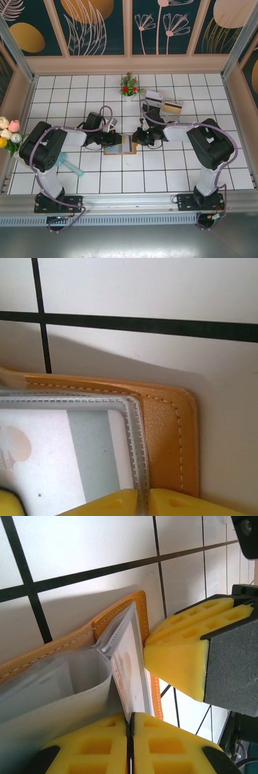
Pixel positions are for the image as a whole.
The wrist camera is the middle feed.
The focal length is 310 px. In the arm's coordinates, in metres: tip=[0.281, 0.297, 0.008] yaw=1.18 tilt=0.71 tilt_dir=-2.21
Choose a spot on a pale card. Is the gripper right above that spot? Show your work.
Pale card: at (56, 456)
Where the gripper would land: (149, 503)
Gap right in the picture ≈ -0.027 m
Gap up in the picture ≈ 0.011 m
Picture right, in the arm's axes = (cos(yaw), sin(yaw)) = (cos(1.18), sin(1.18)) = (0.381, 0.925)
Picture up, in the arm's axes = (-sin(yaw), cos(yaw)) = (-0.925, 0.381)
Move = gap right × picture right + gap up × picture up = -0.027 × (0.381, 0.925) + 0.011 × (-0.925, 0.381) = (-0.020, -0.021) m
Goal = tip + move = (0.281, 0.297) + (-0.020, -0.021) = (0.261, 0.276) m
Distance to move = √((-0.020)² + (-0.021)²) = 0.029 m
Lined up (within 0.02 m)? 0.029 ≥ 0.02, so no
